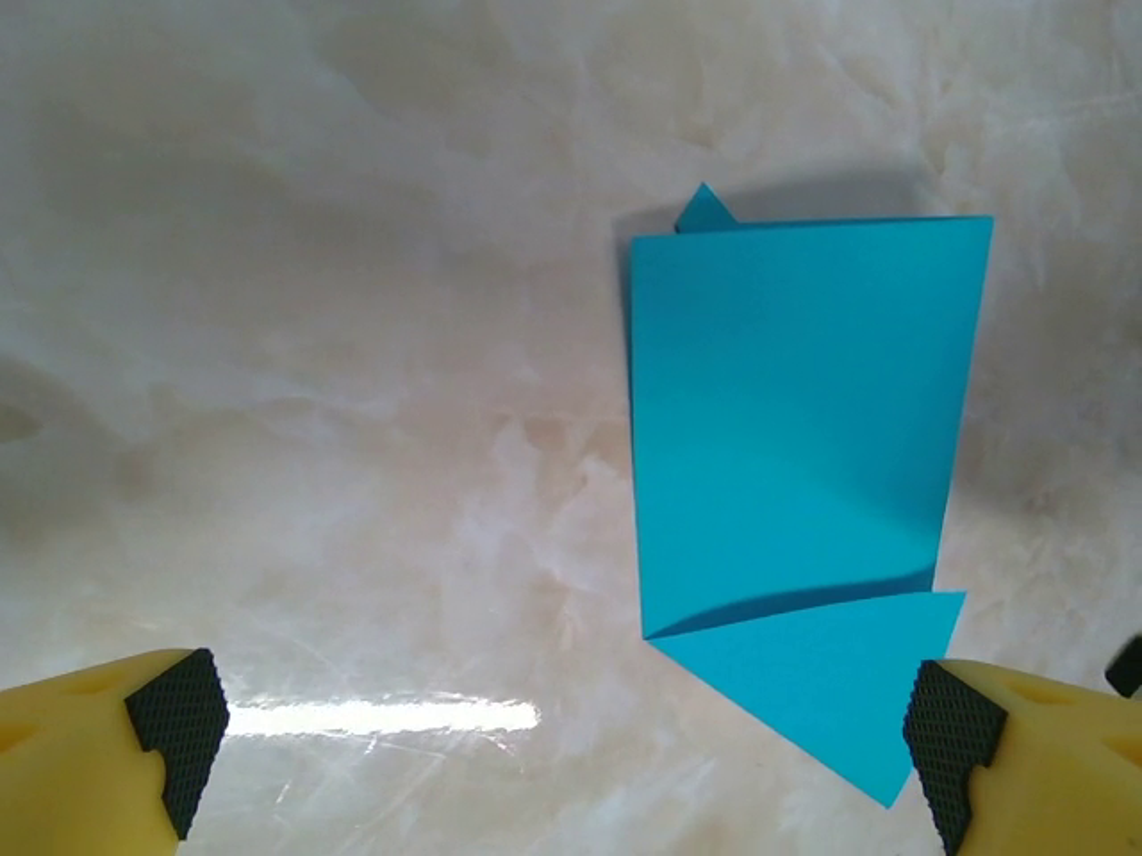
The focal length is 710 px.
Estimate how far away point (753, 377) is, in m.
0.175
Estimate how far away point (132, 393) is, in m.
0.114
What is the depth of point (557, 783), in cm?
17.2
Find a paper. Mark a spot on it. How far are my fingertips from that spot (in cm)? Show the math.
Where the fingertips would meet: at (565, 690), depth: about 9.4 cm
Paper: at (803, 348), depth: about 18.0 cm
Ahead = object depth - fingertip depth = 18.0 - 9.4 = 8.6 cm
Right of the fingertips: about 6.2 cm
Down from the fingertips: about -5.6 cm
Total distance = sqrt(ahead^2 + right^2 + down^2) = sqrt(8.6^2 + 6.2^2 + (-5.6)^2) = 12.0 cm
